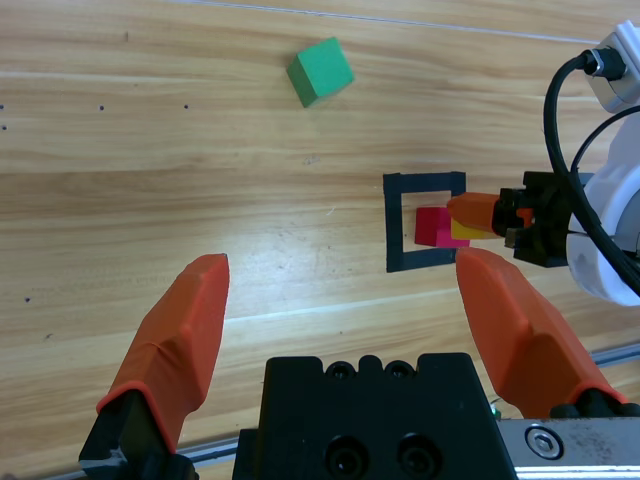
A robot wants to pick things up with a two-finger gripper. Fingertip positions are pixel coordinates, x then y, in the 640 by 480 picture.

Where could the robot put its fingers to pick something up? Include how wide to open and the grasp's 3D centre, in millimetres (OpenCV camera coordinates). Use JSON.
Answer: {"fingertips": [[293, 37], [338, 118]], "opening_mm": 82, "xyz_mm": [-2, -153, 365]}

